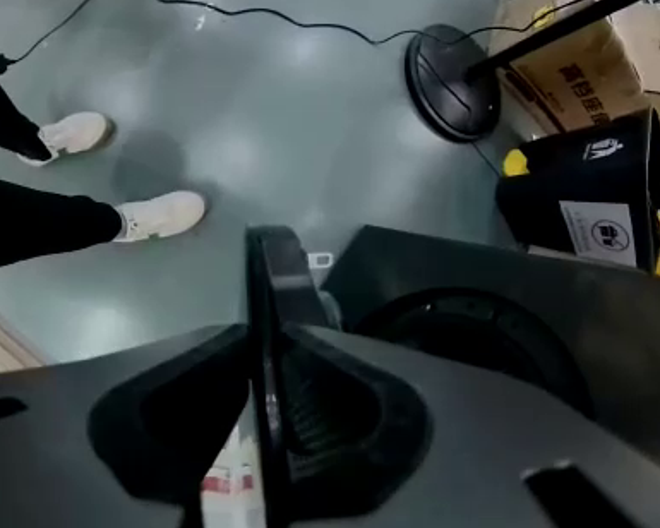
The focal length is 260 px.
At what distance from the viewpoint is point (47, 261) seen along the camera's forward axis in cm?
47.3

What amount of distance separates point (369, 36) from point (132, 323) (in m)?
1.125

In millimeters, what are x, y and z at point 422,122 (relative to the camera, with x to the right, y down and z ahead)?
(313, -426, 745)

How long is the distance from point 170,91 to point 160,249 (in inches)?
17.14

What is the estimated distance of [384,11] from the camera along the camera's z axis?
61.5cm

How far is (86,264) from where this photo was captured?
521mm

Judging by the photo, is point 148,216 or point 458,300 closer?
point 458,300

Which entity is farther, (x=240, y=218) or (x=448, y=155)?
(x=448, y=155)

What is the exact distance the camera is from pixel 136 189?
0.526m

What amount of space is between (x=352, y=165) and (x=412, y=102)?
302 mm

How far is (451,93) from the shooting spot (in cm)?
70.9

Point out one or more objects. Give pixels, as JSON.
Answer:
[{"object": "black washing machine", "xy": [534, 338]}]

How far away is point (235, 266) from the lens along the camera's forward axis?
2.180 feet

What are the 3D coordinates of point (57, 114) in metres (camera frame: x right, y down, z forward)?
(-0.749, -0.383, 0.379)

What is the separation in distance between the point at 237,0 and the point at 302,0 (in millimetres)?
204

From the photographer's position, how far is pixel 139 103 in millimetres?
466

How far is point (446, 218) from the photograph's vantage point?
0.849m
